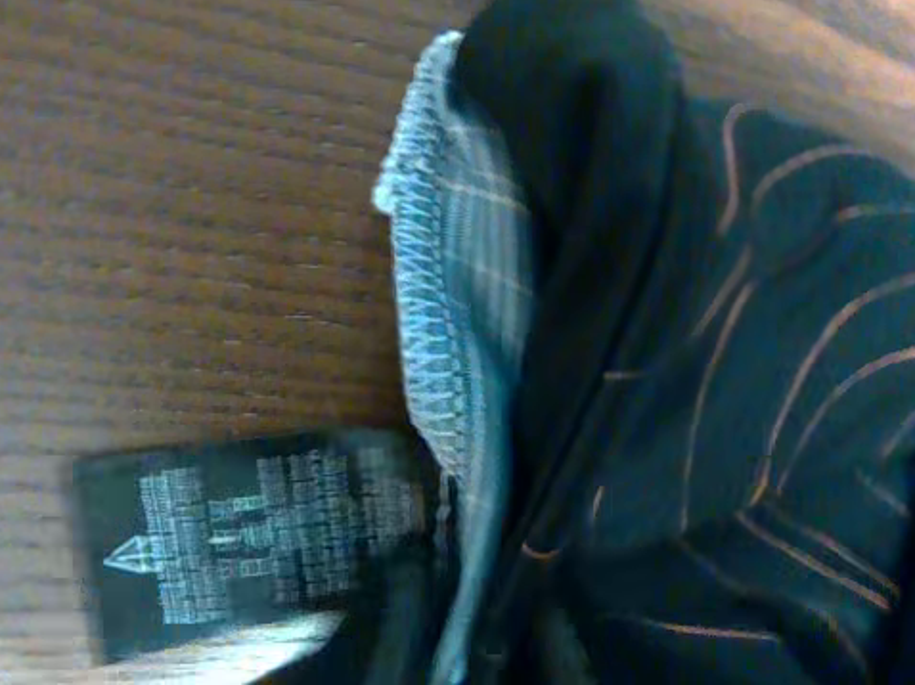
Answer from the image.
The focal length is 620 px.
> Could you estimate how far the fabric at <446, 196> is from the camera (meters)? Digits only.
0.087
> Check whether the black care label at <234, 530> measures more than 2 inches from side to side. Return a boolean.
False
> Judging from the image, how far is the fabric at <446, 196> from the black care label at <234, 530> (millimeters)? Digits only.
57
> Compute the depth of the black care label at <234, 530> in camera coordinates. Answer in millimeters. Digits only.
91
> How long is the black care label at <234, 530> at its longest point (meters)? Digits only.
0.050
